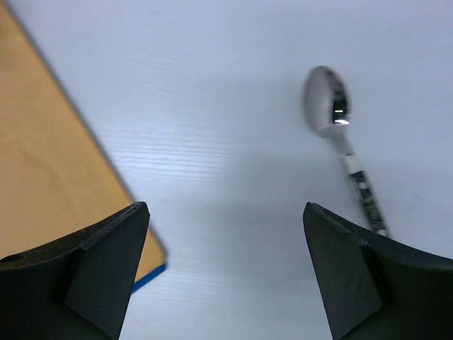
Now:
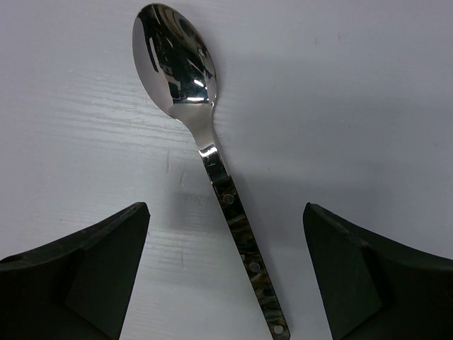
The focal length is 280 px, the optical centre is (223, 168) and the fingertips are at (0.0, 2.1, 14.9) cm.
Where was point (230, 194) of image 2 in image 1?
[365, 182]
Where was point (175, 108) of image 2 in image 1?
[327, 127]
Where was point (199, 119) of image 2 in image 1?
[339, 133]
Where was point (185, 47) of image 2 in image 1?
[336, 90]
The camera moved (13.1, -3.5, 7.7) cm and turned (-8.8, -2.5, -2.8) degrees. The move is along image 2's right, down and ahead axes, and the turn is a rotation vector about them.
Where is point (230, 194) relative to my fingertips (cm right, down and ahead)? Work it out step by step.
Match in image 1: (365, 182)
Lens distortion: small
Without the rotation = (365, 182) rotated by (8.8, 2.5, 2.8) degrees = (381, 146)
Disparity in x = 381 - 230 = 151 px
Pixels from centre = 381 - 223 = 158 px
Depth = (focal length · move right - pixels from centre · move ahead) / disparity = (280 · 13.1 - 158 · 7.7) / 151 = (3668 - 1216.6) / 151 = 2451.4 / 151 = 16.2 cm
Right of the camera = (x - centre x) · depth / focal length = (230 - 223) · 16.2 / 280 = 0.4 cm
Down from the camera = (y - centre y) · depth / focal length = (194 - 168) · 16.2 / 280 = 1.5 cm
Offset = (right, down, depth) - fingertips = (0.4, 1.5, 16.2) - (0.0, 2.1, 14.9) = (0.4, -0.6, 1.3) cm
If I closed now, would that point be between the fingertips? maybe
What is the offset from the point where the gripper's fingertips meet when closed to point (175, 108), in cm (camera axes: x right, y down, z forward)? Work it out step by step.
Match in image 1: (327, 127)
Lens distortion: small
Without the rotation = (327, 127) rotated by (8.8, 2.5, 2.8) degrees = (348, 86)
Disparity in x = 348 - 175 = 173 px
Pixels from centre = 348 - 223 = 125 px
Depth = (focal length · move right - pixels from centre · move ahead) / disparity = (280 · 13.1 - 125 · 7.7) / 173 = (3668 - 962.5) / 173 = 2705.5 / 173 = 15.6 cm
Right of the camera = (x - centre x) · depth / focal length = (175 - 223) · 15.6 / 280 = -2.7 cm
Down from the camera = (y - centre y) · depth / focal length = (108 - 168) · 15.6 / 280 = -3.3 cm
Offset = (right, down, depth) - fingertips = (-2.7, -3.3, 15.6) - (0.0, 2.1, 14.9) = (-2.7, -5.4, 0.7) cm
If I closed now, would that point be between the fingertips? no
